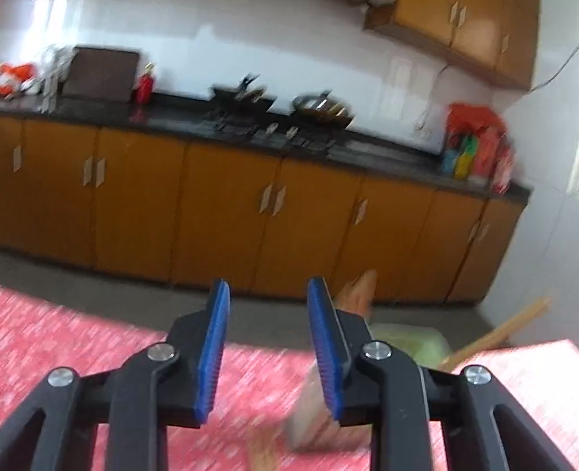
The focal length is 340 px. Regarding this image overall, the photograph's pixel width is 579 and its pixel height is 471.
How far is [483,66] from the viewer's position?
5.098 feet

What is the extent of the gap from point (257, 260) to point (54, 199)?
0.95 m

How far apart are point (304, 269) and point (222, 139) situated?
697mm

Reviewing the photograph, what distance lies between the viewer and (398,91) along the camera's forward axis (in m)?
1.84

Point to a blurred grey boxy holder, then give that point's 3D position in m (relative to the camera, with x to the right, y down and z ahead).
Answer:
(314, 419), at (0.025, 0.168, 0.276)

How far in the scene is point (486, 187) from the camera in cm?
171.5

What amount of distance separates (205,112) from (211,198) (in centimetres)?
56.4

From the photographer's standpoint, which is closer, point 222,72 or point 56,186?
point 56,186

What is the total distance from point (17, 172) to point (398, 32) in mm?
2006

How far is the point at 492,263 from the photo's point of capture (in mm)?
1818

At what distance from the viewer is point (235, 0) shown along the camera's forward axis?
1.47m

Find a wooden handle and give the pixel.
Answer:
[358, 290]

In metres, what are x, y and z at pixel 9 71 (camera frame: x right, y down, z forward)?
(-1.540, -0.868, 1.216)

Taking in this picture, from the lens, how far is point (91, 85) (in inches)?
56.43

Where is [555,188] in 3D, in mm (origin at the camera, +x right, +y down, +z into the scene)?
(1528, -226, 1482)

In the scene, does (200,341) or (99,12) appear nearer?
(200,341)

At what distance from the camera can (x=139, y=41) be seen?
4.787 ft

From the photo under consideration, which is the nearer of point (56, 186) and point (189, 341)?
point (189, 341)

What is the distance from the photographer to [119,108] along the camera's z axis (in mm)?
1331
